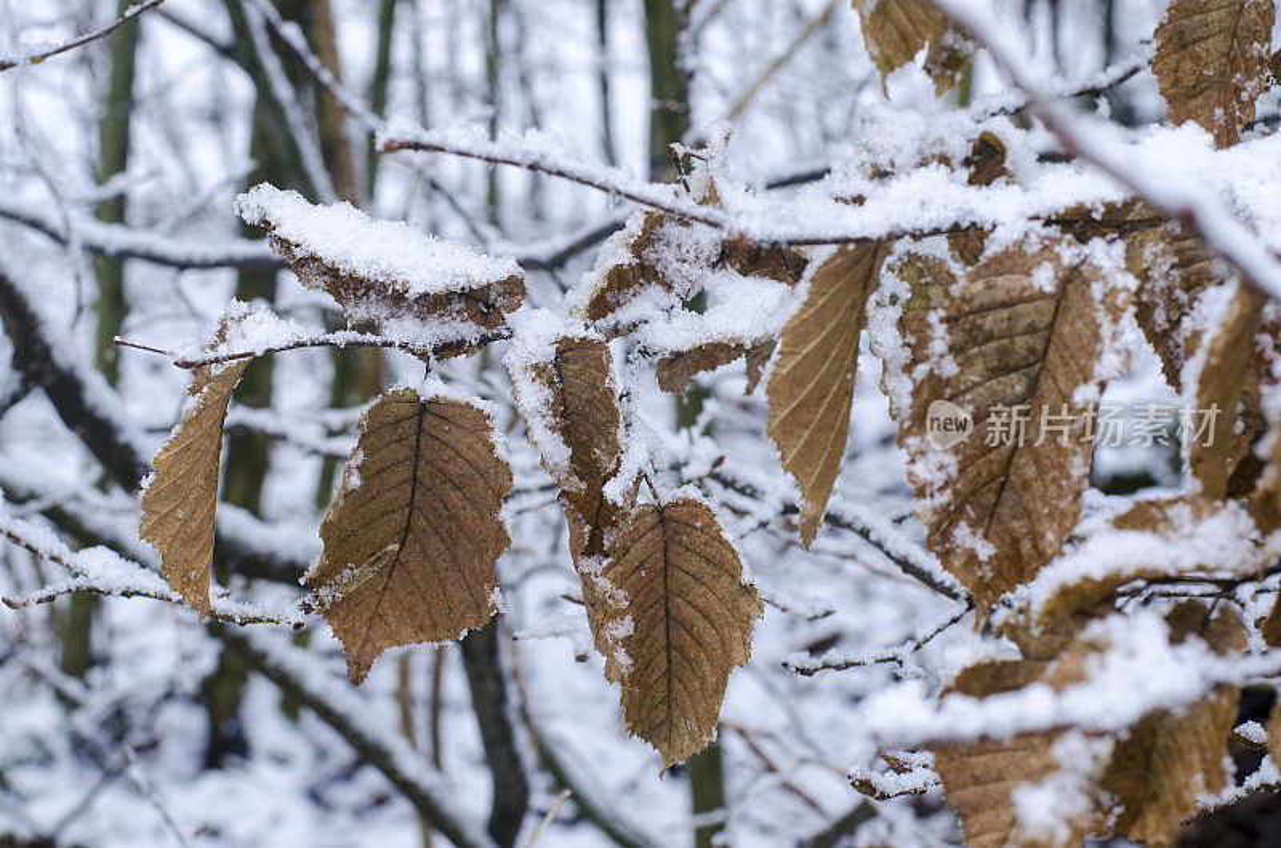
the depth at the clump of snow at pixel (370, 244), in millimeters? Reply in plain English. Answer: The camera is separated from the clump of snow at pixel (370, 244) by 240 mm.
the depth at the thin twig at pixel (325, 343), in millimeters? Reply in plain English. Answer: The camera is separated from the thin twig at pixel (325, 343) by 240 mm.
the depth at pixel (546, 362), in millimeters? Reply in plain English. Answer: The camera is separated from pixel (546, 362) by 241 mm.
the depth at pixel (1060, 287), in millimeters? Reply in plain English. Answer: The camera is separated from pixel (1060, 287) by 215 mm.
